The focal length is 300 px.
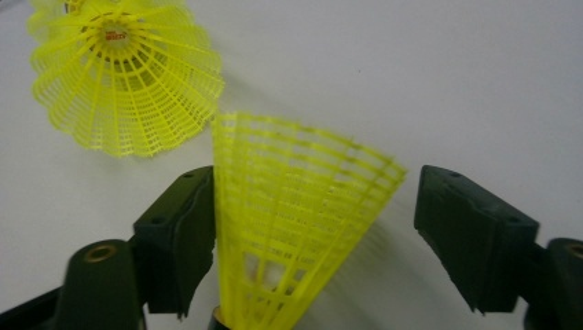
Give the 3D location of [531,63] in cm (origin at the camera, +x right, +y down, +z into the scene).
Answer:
(12.5, -5.3, 15.4)

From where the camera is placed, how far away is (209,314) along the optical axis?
10.8cm

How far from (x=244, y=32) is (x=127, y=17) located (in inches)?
2.51

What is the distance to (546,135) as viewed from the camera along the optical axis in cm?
13.5

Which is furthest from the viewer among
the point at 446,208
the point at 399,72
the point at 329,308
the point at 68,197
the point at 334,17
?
the point at 334,17

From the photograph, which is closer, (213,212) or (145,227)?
(145,227)

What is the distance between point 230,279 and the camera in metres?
0.085

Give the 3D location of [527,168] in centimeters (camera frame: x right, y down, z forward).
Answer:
(10.2, 0.2, 12.8)

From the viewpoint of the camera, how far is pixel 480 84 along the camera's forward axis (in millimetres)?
150

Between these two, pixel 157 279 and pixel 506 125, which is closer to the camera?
pixel 157 279

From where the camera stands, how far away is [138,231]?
6.3 cm

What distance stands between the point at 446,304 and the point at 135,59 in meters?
0.174

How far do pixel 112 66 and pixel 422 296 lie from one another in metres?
0.167

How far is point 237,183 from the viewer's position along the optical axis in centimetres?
9.2

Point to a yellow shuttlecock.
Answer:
(289, 220)

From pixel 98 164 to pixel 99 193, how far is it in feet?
0.051

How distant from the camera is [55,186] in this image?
5.35 inches

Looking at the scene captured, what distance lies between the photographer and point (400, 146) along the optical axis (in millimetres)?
136
